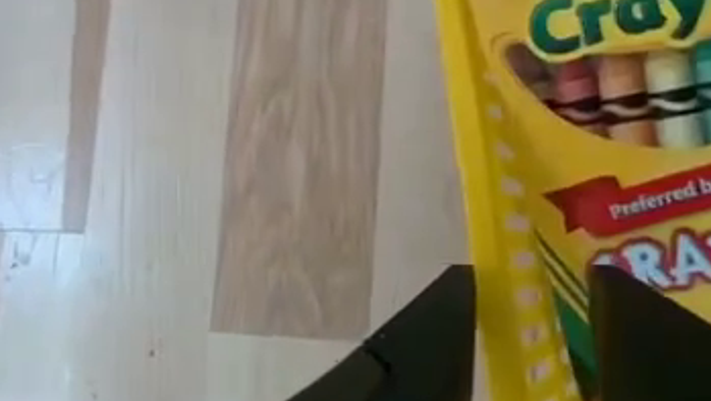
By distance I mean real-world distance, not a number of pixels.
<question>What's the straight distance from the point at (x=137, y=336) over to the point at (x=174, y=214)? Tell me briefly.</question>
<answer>Straight line: 36 mm.</answer>
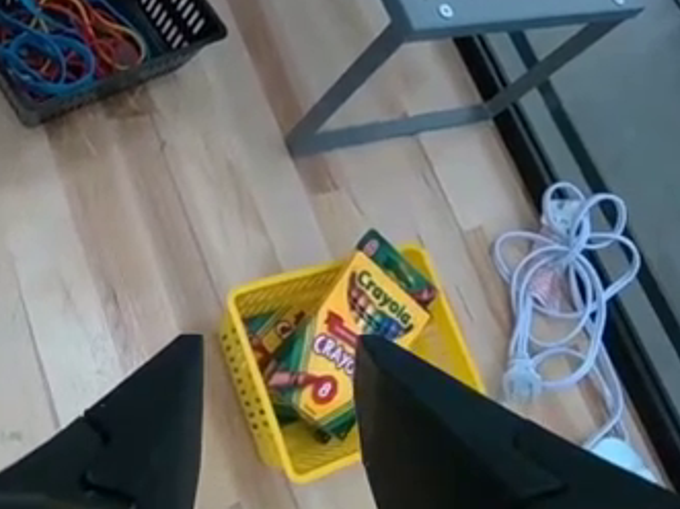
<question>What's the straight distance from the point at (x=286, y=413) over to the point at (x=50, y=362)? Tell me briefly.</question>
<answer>Straight line: 145 mm.</answer>
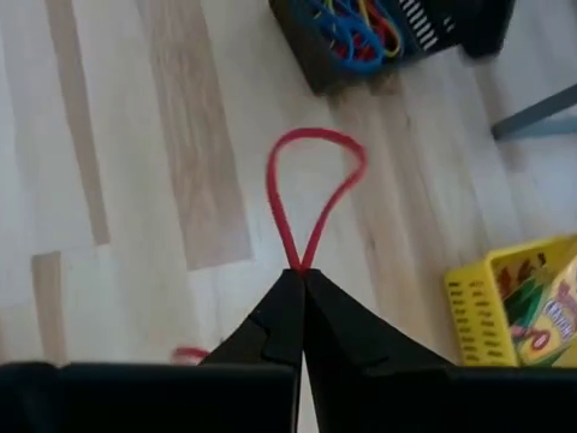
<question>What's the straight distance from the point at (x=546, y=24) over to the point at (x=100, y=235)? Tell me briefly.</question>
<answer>Straight line: 521 mm.</answer>
